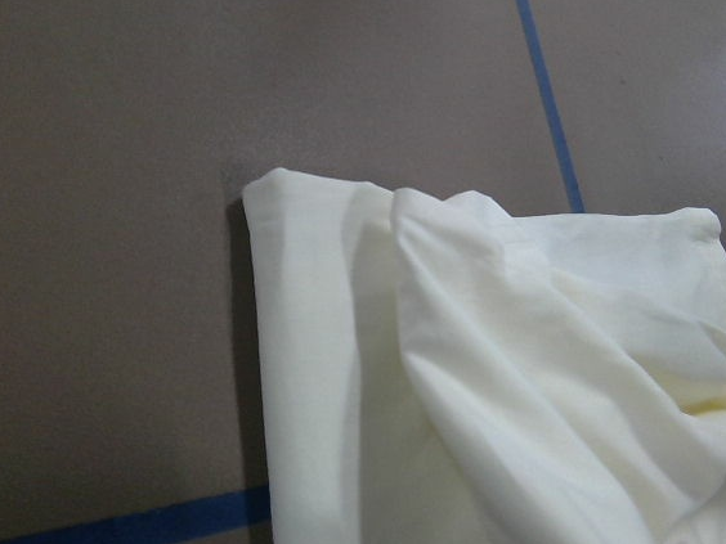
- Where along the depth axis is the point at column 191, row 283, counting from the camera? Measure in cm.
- Estimated at 18.5 centimeters.
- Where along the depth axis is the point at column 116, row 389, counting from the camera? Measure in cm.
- Estimated at 16.5 centimeters.
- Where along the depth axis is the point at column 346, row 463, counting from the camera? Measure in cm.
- Estimated at 18.3 centimeters.
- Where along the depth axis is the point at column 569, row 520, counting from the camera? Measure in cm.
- Estimated at 17.2 centimeters.
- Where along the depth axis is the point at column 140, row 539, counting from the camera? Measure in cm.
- Estimated at 15.7 centimeters.
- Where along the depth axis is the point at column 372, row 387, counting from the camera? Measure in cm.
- Estimated at 19.6 centimeters.
